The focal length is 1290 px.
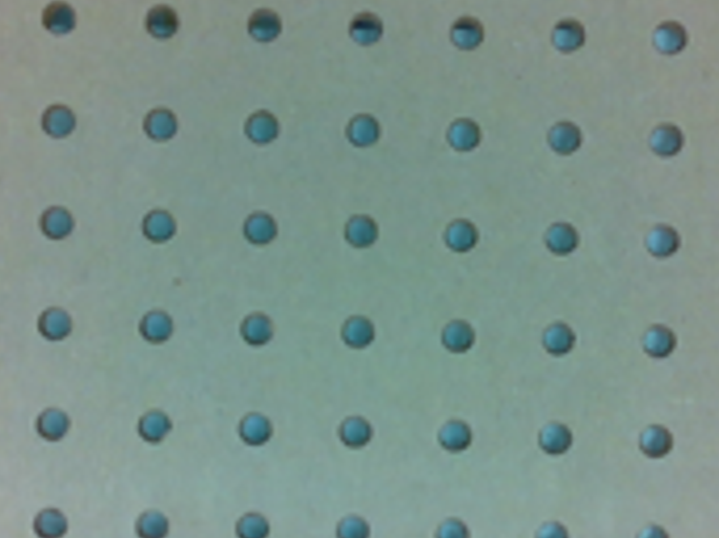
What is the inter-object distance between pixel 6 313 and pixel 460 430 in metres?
0.119

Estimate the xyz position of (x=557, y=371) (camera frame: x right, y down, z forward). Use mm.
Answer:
(50, 26, 326)

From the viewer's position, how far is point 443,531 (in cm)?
32.8

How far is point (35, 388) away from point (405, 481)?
0.096 meters

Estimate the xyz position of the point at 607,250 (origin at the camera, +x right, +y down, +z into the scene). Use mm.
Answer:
(63, -5, 326)

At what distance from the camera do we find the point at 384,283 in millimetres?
326

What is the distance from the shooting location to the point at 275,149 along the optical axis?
12.84 inches

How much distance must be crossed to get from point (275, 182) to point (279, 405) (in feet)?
0.185

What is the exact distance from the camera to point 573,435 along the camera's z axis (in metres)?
0.326

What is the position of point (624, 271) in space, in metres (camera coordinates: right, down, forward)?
(0.067, 0.001, 0.326)

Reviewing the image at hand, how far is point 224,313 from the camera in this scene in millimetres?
326

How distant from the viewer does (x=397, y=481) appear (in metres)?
0.326

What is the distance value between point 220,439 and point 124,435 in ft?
0.080

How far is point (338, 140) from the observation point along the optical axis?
32.6 cm

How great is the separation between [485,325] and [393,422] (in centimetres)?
3.4

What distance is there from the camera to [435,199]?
12.84 inches

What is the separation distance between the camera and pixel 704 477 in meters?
0.326

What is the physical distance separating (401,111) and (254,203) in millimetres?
44
